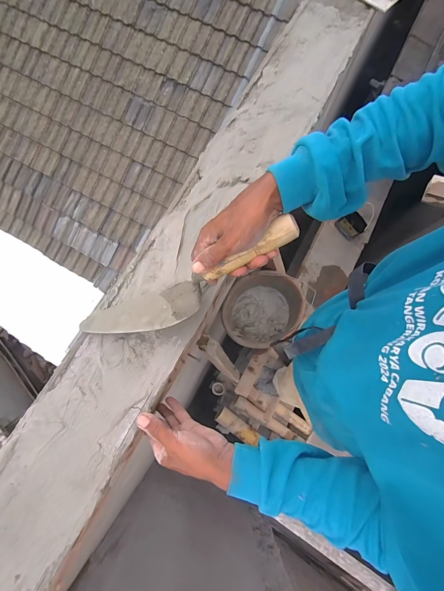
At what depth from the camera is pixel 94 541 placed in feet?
3.240

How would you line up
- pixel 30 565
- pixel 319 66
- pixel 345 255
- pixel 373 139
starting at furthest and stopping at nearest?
pixel 345 255 → pixel 319 66 → pixel 30 565 → pixel 373 139

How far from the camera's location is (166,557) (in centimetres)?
109.3

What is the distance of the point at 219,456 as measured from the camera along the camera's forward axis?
370 mm

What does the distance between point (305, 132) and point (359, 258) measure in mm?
1823

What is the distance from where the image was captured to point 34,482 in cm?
37.2

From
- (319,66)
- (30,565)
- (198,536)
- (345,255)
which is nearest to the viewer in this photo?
(30,565)

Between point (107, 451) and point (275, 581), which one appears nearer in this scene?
point (107, 451)

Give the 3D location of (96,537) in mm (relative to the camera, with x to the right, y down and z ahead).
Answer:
(-443, 858, 1011)

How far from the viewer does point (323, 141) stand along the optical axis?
11.21 inches

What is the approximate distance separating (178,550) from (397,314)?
1.377 metres

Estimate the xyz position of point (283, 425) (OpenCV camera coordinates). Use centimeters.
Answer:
(37.3, 78.9, 173.8)

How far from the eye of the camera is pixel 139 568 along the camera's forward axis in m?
0.978

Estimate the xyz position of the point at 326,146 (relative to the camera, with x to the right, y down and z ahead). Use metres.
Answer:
(0.104, -0.148, 0.284)

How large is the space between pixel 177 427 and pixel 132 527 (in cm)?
104.1

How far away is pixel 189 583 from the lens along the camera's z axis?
41.10 inches

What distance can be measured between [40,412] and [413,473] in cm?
43.7

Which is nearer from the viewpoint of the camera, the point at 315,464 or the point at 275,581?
the point at 315,464

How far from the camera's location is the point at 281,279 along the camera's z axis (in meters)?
0.872

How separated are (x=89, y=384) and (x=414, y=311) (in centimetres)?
40.9

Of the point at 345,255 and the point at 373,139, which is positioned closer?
the point at 373,139

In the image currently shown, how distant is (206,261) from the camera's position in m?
0.331

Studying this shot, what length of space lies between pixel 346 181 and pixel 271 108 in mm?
325
